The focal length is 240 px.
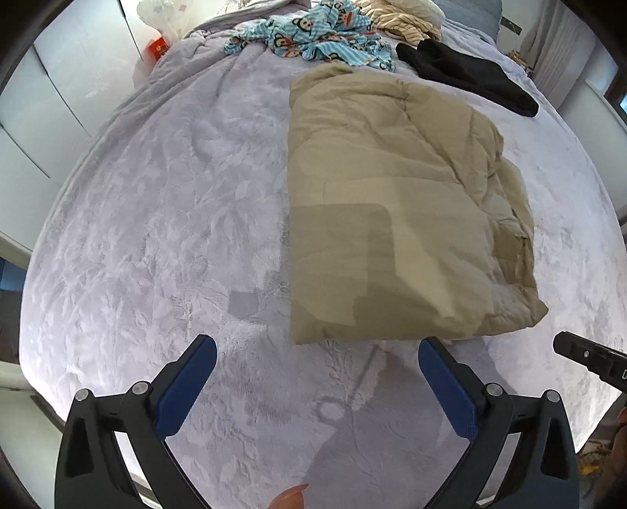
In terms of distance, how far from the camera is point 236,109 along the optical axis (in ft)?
1.275

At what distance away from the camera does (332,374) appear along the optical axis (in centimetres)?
22.5

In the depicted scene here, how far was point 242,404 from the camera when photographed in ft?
0.683

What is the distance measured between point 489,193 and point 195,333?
13.87 inches

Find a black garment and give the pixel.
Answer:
[463,70]

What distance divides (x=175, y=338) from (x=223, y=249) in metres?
0.122

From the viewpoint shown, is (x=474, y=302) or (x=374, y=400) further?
(x=374, y=400)

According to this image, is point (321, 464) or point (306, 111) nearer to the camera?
point (321, 464)

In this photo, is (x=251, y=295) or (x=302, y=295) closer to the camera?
(x=302, y=295)

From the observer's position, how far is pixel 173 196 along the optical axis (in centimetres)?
31.0

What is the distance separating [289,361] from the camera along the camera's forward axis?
0.230 m

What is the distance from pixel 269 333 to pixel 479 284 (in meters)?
0.210

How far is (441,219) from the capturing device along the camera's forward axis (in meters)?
0.182

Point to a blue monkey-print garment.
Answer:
(313, 35)

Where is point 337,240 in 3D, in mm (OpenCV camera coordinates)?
(17, -22, 193)

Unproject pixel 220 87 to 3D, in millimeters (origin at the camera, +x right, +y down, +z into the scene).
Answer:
(-226, -424, 421)

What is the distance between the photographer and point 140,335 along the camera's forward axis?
231mm

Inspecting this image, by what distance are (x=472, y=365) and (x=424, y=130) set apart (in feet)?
0.902

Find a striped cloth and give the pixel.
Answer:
[396,23]

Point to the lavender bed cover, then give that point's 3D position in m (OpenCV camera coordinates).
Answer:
[156,195], at (-0.253, -0.114, 0.311)

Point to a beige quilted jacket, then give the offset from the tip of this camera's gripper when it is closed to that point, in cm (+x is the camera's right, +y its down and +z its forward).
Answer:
(392, 204), offset (6.3, -8.7, 5.8)

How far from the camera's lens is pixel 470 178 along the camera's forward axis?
193 millimetres
